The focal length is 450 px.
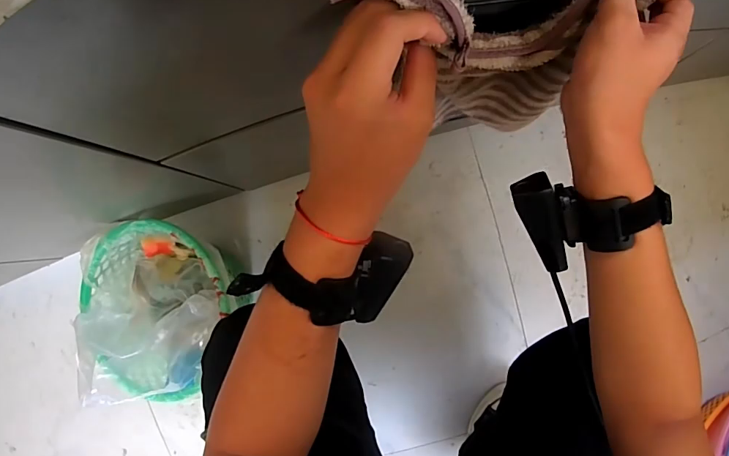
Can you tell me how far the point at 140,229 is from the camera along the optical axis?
1.948 ft

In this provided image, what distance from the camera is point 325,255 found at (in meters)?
0.281

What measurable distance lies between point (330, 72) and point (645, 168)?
203mm

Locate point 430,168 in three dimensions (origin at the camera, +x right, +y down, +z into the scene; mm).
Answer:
(121, -110, 818)

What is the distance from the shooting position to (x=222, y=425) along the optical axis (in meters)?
0.312

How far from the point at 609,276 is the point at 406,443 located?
2.161 feet

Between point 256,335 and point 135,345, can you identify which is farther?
point 135,345

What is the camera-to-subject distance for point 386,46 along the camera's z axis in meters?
0.203

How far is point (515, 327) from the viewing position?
2.632 ft

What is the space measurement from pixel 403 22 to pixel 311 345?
0.217m

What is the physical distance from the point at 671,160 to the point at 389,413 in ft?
2.537

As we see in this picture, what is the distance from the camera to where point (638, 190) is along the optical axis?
0.246 metres

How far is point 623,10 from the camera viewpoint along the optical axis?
210 mm

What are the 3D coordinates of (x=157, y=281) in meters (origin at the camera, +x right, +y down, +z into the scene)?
(-0.335, 0.083, 0.668)

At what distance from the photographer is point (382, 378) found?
31.93 inches

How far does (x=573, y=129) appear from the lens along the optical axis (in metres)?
0.263

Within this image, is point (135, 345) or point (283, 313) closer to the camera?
point (283, 313)

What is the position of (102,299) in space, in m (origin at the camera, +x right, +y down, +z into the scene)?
(-0.418, 0.108, 0.618)

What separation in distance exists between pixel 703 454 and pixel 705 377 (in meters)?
0.745

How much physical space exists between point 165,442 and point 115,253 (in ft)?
1.577
